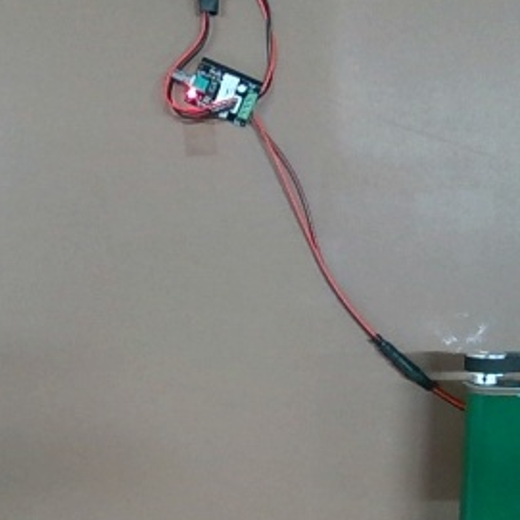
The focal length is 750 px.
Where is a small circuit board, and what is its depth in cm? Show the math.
Position in the image: (221, 89)
Endpoints: (192, 79), (254, 105)
Apparent size = √((254 - 192)² + (105 - 79)²) = 67 px
True size ≈ 4.9 cm
Distance from the camera = focal length · true size / apparent size = 750 · 4.9 / 67 = 54.9 cm
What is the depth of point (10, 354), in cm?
57.3
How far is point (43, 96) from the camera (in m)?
0.55
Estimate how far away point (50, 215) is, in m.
0.56
